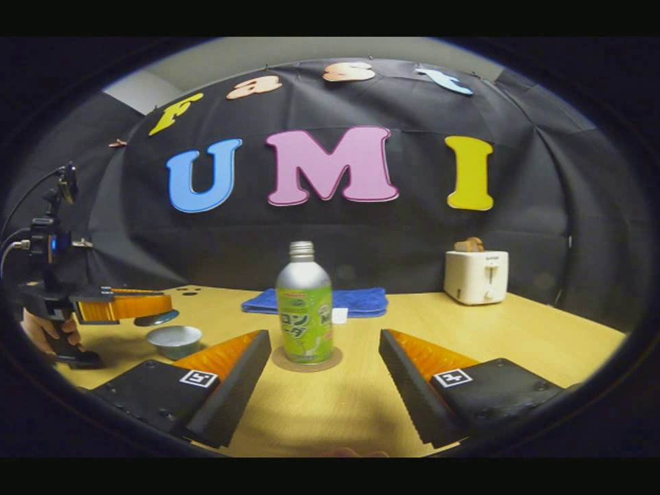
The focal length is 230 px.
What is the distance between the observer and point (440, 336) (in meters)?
0.294

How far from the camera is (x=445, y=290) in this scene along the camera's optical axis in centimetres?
55.5

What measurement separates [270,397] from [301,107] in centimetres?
74.7

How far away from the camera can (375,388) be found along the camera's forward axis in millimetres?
183

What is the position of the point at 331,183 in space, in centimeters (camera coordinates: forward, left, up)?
(55.8, -0.5, 19.1)

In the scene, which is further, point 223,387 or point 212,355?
point 212,355

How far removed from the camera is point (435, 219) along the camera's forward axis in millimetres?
546

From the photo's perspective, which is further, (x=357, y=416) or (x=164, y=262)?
(x=164, y=262)

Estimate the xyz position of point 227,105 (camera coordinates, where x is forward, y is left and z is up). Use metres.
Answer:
(0.543, 0.353, 0.567)

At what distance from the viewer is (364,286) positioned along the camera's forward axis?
24.23 inches

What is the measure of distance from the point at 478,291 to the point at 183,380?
1.695 ft

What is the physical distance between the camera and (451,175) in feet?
1.668

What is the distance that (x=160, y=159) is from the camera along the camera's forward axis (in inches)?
21.40

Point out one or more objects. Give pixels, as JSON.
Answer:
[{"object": "pale teacup", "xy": [174, 338]}]

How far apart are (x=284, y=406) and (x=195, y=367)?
5.13 inches

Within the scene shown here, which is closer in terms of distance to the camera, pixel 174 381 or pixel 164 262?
pixel 174 381

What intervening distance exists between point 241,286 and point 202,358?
0.616 metres

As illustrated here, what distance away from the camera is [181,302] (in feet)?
1.621
